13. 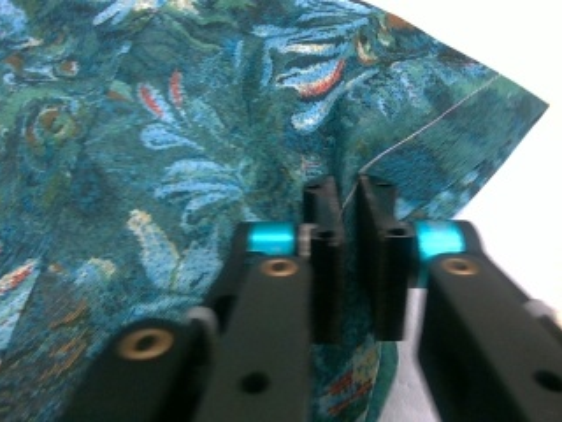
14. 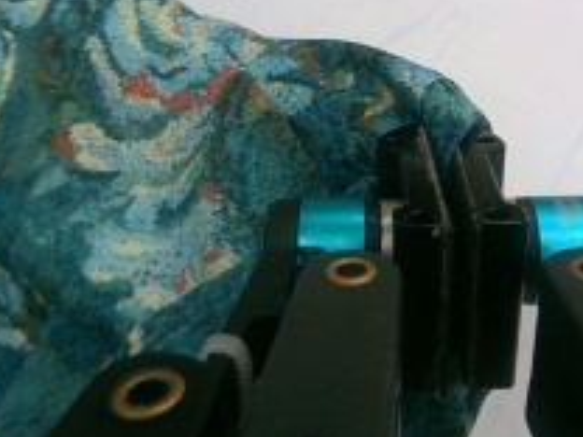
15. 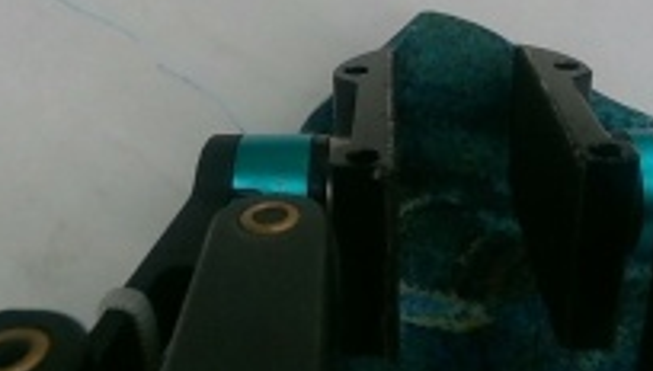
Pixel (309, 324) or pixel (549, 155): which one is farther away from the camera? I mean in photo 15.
pixel (549, 155)

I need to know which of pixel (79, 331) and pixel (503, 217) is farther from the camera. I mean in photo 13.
pixel (503, 217)

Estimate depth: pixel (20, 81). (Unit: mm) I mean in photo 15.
122

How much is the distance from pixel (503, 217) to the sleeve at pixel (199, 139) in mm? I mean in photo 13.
111

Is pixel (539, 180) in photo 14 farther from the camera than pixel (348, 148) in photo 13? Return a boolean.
true

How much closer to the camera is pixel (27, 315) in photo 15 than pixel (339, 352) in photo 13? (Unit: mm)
22

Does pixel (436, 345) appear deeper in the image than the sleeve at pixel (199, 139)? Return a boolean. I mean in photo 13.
false

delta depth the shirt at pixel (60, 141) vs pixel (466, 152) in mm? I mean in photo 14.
68

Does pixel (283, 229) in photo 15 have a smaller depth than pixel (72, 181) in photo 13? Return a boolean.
true

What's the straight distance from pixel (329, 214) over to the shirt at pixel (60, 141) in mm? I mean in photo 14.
103

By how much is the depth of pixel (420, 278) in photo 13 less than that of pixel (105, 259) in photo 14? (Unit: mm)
66

